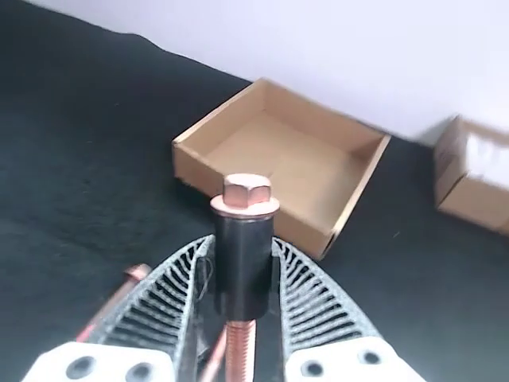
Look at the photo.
Q: Judging by the image, how wide do you think the dark grey cylindrical metal sleeve is? Reply in plain English.
A: Maybe 19mm.
Q: Compute the depth of the box seen at 471,151 in camera coordinates. Reply in plain English.
A: Its depth is about 367mm.
